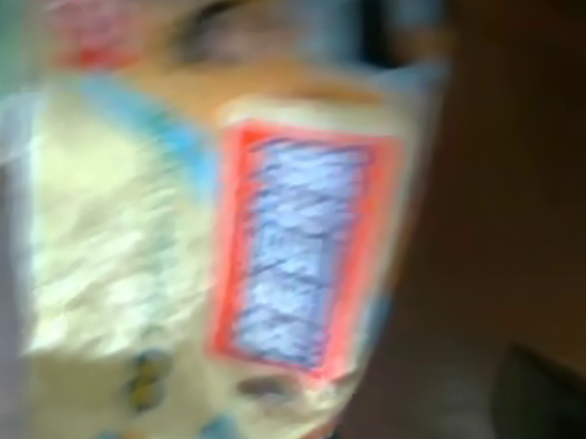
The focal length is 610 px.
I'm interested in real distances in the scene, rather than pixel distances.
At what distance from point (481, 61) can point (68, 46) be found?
147 mm

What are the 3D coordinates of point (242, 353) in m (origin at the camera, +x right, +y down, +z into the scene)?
(-0.016, 0.040, 0.187)

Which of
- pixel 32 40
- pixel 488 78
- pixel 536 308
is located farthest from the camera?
pixel 536 308

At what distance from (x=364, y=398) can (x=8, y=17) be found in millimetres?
217

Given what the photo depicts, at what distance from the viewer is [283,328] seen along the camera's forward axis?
18.6cm

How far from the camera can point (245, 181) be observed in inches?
6.39

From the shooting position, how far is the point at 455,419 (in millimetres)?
309

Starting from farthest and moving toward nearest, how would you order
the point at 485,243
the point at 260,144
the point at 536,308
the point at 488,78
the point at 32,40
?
the point at 536,308 > the point at 485,243 > the point at 488,78 > the point at 260,144 > the point at 32,40

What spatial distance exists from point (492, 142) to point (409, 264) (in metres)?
0.06

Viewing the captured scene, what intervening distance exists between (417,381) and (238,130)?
0.575 ft

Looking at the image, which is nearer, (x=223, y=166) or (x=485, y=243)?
(x=223, y=166)

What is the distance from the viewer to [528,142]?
0.25 meters

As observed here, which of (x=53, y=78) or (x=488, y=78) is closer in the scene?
(x=53, y=78)

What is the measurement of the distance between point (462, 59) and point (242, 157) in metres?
0.10

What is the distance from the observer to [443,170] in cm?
24.0

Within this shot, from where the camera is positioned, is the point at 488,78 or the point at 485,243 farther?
the point at 485,243

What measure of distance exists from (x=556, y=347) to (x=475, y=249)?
0.273ft

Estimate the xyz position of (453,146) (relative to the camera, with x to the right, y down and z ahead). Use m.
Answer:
(0.058, -0.027, 0.236)

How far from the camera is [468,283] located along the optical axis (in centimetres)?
27.1

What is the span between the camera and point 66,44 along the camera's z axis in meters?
0.14

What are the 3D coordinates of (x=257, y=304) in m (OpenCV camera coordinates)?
(-0.011, 0.025, 0.181)

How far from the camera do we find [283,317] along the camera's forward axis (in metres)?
0.18

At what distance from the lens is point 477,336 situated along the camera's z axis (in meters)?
0.29
